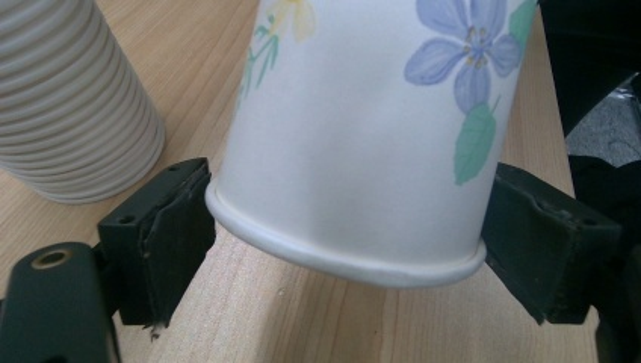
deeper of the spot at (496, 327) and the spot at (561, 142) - the spot at (561, 142)
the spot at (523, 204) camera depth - 3 inches
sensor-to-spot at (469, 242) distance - 3 inches
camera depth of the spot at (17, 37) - 4 inches
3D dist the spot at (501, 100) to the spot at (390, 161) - 1 inch
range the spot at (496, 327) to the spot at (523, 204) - 3 inches
